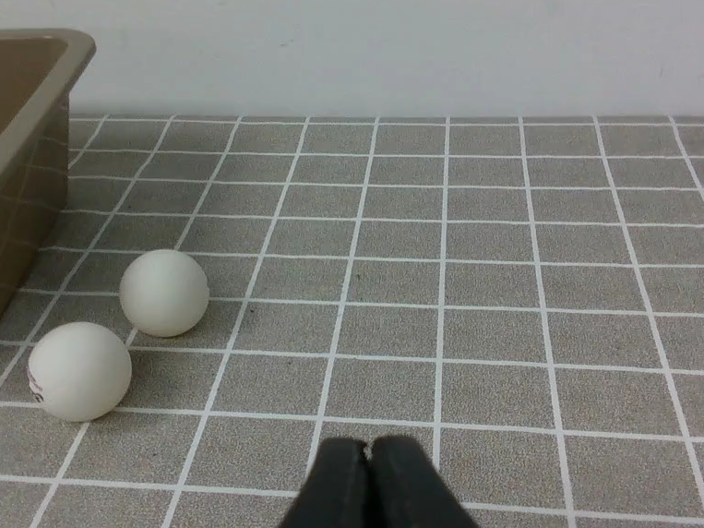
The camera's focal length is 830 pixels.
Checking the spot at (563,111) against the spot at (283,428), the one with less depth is the spot at (283,428).
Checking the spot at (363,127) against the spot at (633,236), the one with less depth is the spot at (633,236).
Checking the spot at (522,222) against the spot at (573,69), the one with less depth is the spot at (522,222).
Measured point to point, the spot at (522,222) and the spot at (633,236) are 5.8 centimetres apart.
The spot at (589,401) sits 35.0 centimetres from the camera.
